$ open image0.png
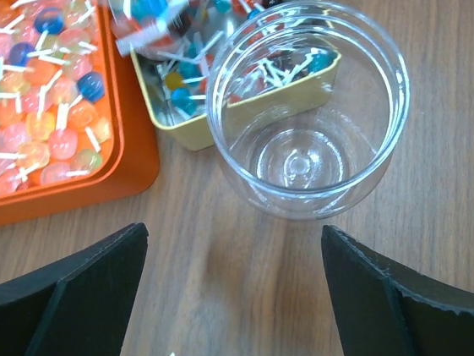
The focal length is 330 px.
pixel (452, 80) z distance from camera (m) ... 0.214
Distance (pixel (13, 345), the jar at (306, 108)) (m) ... 0.196
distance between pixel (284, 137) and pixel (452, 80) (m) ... 0.120
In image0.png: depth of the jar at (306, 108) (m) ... 0.221
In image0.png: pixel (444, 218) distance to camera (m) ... 0.201
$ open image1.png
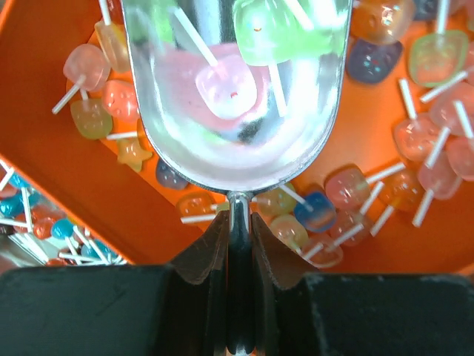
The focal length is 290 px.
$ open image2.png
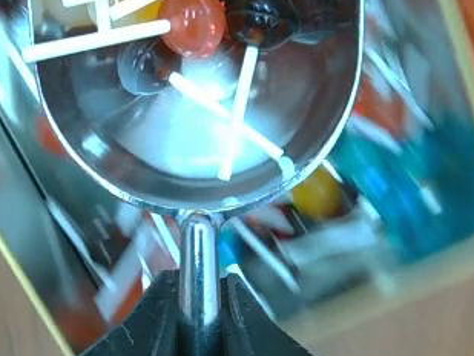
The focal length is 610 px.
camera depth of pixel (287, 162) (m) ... 0.122
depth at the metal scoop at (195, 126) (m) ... 0.121
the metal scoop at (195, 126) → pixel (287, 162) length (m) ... 0.020
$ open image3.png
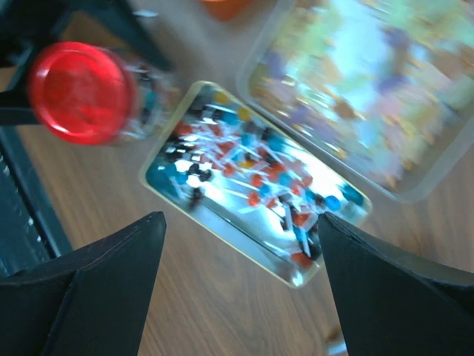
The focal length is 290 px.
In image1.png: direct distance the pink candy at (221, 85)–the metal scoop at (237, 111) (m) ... 0.009
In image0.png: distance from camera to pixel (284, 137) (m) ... 0.228
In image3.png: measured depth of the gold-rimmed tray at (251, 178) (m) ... 0.308
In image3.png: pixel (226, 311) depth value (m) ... 0.359
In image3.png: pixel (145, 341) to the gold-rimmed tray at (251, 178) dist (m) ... 0.265
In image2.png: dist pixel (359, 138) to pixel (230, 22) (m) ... 0.072
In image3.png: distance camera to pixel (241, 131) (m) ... 0.296
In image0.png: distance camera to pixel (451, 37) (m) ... 0.219
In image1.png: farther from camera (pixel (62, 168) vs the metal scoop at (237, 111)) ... pixel (62, 168)
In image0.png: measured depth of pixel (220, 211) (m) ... 0.227
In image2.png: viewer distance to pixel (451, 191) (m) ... 0.187
